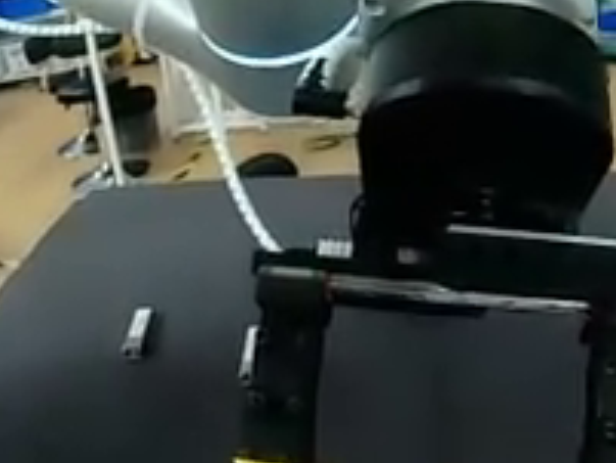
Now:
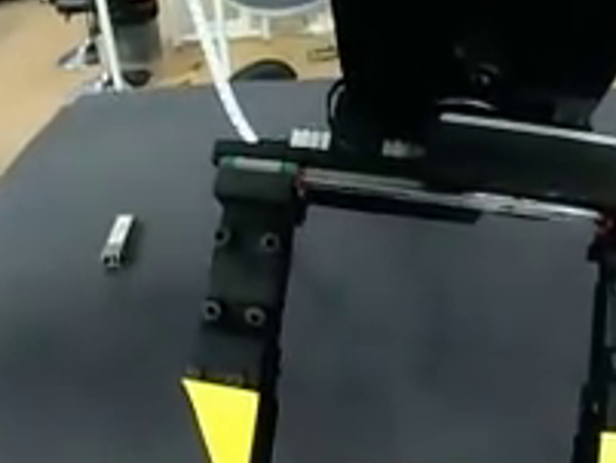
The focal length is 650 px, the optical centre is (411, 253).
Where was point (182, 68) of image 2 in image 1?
[181, 159]
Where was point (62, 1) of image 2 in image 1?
[62, 91]
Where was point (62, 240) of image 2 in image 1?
[82, 331]
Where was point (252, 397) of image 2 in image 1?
out of view
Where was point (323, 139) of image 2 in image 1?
[346, 249]
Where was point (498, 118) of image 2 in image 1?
[496, 227]
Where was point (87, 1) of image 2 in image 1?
[86, 91]
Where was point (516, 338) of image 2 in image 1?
[518, 415]
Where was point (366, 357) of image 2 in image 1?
[378, 437]
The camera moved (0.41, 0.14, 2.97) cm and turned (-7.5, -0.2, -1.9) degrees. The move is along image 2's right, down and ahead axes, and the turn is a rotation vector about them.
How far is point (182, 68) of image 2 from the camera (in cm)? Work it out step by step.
Same point in image 1: (181, 159)
Lens distortion: too large to triangulate
Depth by eye ~ 254.7 cm
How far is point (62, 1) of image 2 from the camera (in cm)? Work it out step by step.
Same point in image 1: (62, 91)
Lens distortion: too large to triangulate
Depth by eye ~ 219.2 cm
